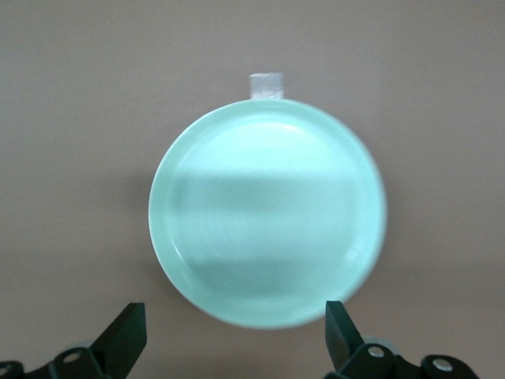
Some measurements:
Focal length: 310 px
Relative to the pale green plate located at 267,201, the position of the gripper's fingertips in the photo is lower.
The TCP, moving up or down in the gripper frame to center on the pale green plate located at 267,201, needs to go 0.047 metres up.
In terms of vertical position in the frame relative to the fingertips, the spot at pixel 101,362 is further down.
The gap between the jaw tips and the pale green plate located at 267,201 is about 0.107 metres.
